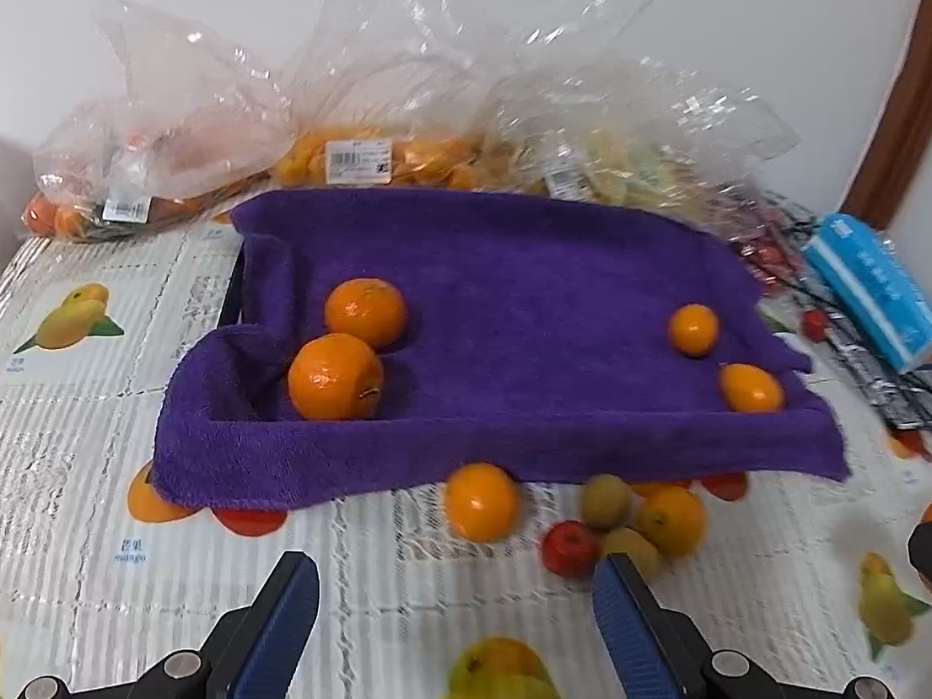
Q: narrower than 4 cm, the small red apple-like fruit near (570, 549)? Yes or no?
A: Yes.
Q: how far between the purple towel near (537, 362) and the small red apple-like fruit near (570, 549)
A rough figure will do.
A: ~12 cm
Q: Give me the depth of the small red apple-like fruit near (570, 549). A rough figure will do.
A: Somewhere near 20 cm.
